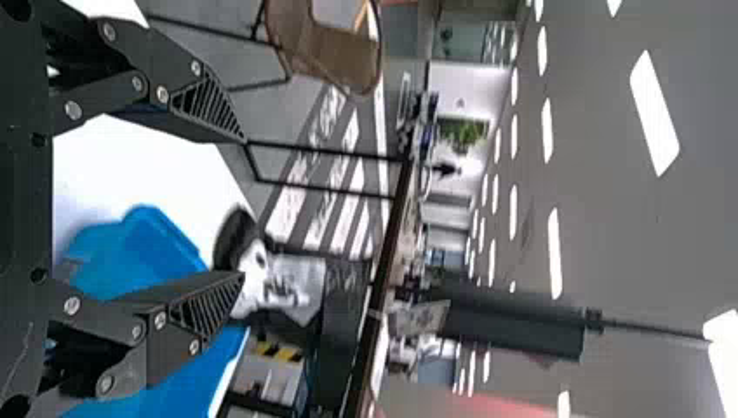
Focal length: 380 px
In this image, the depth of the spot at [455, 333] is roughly six feet.
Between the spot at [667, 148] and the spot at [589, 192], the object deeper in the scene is the spot at [589, 192].
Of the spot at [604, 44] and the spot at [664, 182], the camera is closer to the spot at [664, 182].
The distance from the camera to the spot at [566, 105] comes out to eighteen feet.
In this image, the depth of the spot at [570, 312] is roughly six feet.
